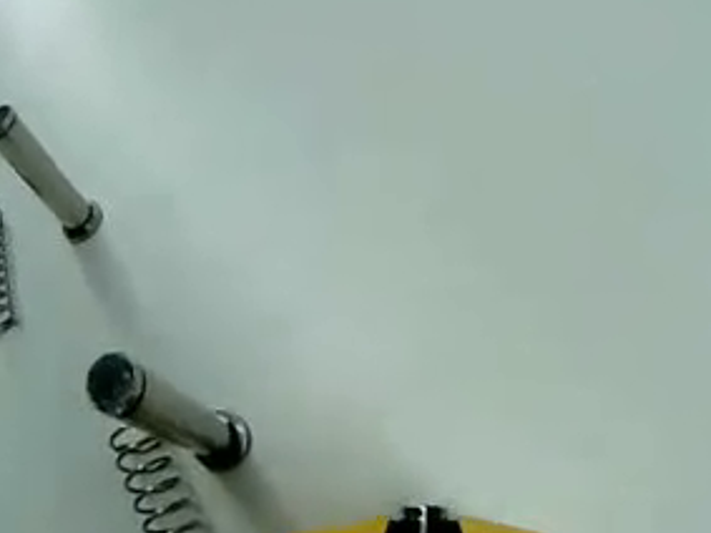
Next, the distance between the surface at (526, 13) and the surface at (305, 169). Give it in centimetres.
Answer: Around 12.3 centimetres.
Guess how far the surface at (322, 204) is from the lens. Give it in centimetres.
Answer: Around 16.8 centimetres.
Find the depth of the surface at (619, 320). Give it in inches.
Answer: Around 5.4 inches.
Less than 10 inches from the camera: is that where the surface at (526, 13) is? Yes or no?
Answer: Yes.
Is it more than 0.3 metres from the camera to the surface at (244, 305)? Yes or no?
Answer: No.
